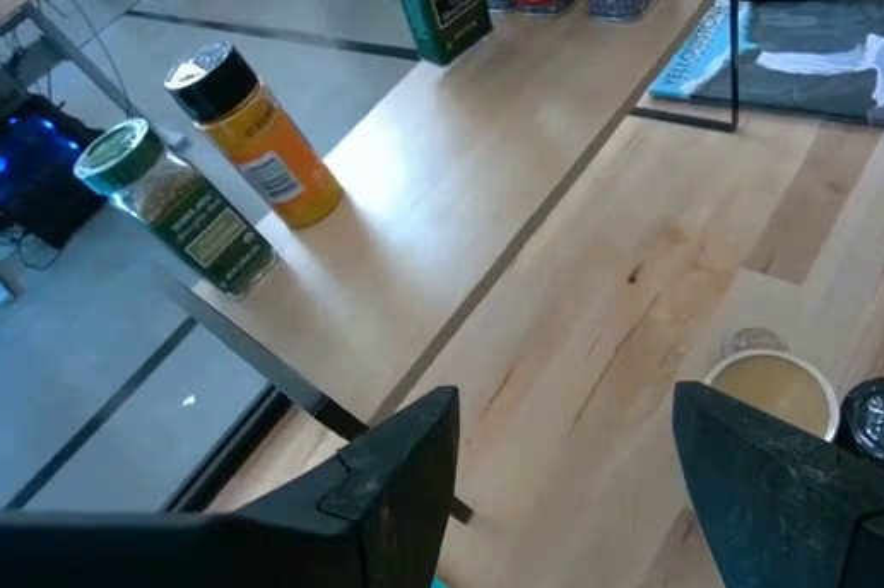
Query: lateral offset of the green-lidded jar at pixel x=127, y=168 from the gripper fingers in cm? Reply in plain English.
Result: The left/right gap between the gripper fingers and the green-lidded jar at pixel x=127, y=168 measures 20.7 centimetres left.
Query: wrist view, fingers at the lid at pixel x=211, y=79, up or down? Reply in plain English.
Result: In the wrist camera image, pointing straight at the lid at pixel x=211, y=79 requires the gripper to move up.
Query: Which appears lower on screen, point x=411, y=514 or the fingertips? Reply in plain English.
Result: Point x=411, y=514 is lower in the image.
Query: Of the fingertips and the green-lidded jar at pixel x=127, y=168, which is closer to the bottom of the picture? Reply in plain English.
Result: The fingertips are nearer the bottom of the picture than the green-lidded jar at pixel x=127, y=168.
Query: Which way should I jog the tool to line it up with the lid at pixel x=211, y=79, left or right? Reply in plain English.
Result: In this image, the lid at pixel x=211, y=79 sits on the gripper's left.
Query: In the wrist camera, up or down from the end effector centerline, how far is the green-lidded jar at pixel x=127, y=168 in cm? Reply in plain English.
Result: According to the wrist camera, the green-lidded jar at pixel x=127, y=168 sits relative to the claw's center line at 2.9 centimetres up.
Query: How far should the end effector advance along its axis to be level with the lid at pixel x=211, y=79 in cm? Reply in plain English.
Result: Along where the gripper points, the separation between its tips and the lid at pixel x=211, y=79 is 22.7 centimetres.
